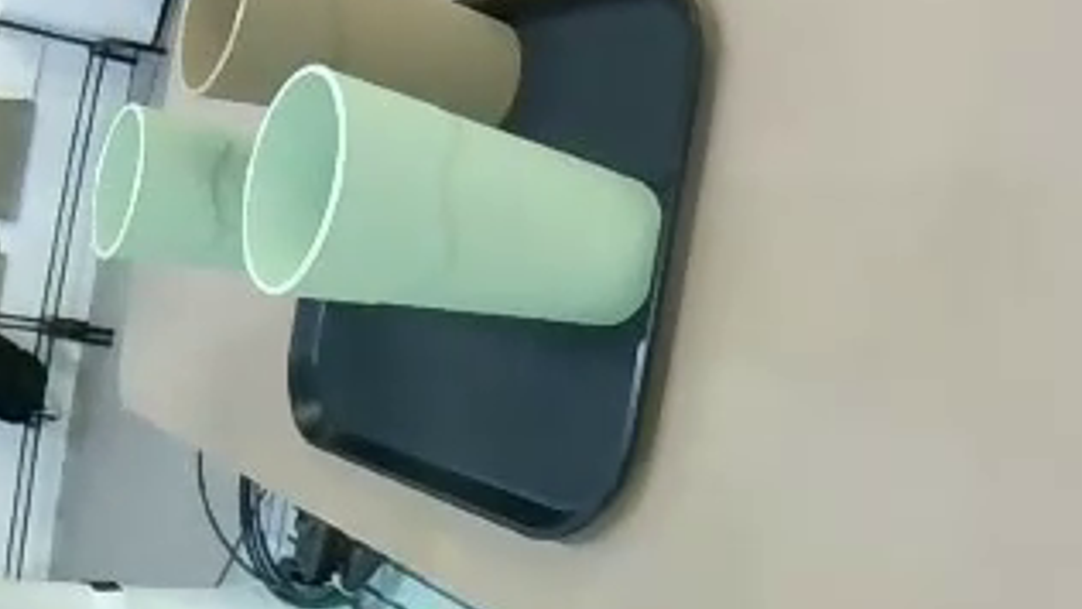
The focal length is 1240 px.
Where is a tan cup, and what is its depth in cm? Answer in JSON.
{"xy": [282, 5], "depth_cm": 53.5}
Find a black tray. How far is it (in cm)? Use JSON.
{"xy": [508, 415], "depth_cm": 59.7}
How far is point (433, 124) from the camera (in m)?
0.45
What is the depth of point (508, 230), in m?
0.47
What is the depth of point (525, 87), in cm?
61.5
